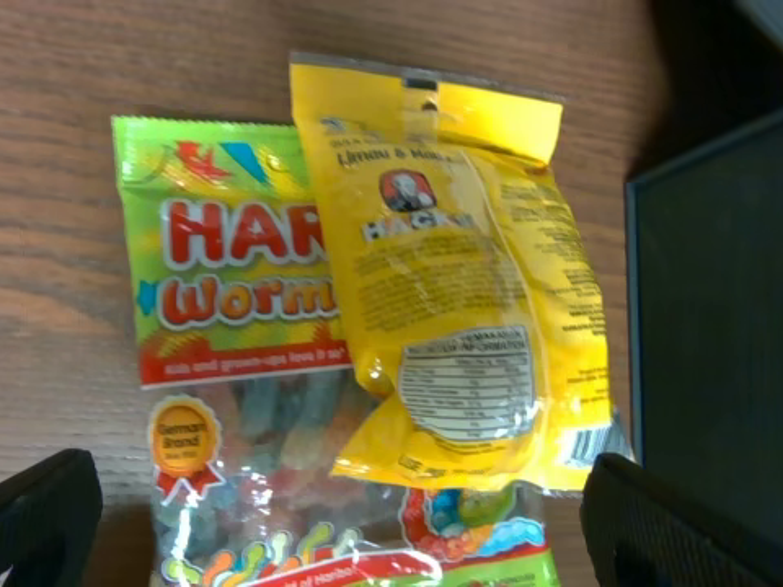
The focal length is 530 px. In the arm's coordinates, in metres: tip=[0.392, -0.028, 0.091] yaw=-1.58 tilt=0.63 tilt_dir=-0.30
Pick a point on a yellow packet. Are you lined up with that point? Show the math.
Yellow packet: pixel (468, 292)
Spot straight below the gripper: (285, 432)
Error right in the picture ≈ 0.047 m
Error up in the picture ≈ 0.042 m
Picture right, in the arm's axes = (cos(yaw), sin(yaw)) = (cos(-1.58), sin(-1.58)) = (-0.009, -1.000)
Picture up, in the arm's axes = (-sin(yaw), cos(yaw)) = (1.000, -0.009)
Move = error right × picture right + error up × picture up = 0.047 × (-0.009, -1.000) + 0.042 × (1.000, -0.009) = (0.042, -0.047) m
Goal = tip + move = (0.392, -0.028) + (0.042, -0.047) = (0.434, -0.075) m
Distance to move = √(0.042² + (-0.047)²) = 0.063 m
Lined up (within 0.02 m)? 0.063 ≥ 0.02, so no
